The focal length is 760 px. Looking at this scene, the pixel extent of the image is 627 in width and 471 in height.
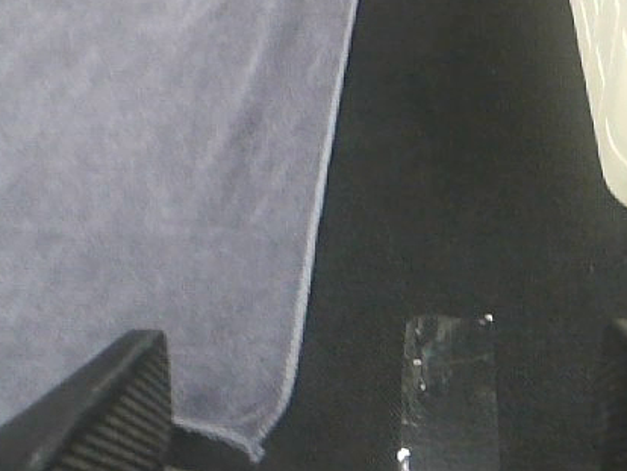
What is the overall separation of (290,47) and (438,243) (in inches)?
6.72

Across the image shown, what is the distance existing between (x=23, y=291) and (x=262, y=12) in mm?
227

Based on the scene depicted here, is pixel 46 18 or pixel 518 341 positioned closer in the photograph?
pixel 518 341

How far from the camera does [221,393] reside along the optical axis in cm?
37.3

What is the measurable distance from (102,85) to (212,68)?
0.069 meters

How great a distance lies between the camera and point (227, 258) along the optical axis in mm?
409

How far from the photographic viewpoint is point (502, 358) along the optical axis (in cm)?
36.2

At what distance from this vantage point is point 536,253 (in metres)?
0.386

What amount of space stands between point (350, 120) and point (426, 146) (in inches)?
1.93

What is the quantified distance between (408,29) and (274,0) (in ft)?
0.310

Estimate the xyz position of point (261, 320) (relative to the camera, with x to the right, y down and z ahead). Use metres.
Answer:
(-0.026, 0.042, 0.389)

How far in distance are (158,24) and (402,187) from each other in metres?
0.208

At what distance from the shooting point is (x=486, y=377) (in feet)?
1.176

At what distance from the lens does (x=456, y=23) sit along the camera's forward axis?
0.474 m

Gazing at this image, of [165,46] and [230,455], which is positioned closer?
[230,455]

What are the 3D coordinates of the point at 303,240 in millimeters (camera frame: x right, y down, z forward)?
(-5, 2, 409)

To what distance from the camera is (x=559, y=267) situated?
38.0cm

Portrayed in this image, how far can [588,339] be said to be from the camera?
36.0 centimetres

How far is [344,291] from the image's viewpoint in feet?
1.283

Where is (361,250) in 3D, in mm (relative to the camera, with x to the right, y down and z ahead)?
(25, 8, 401)
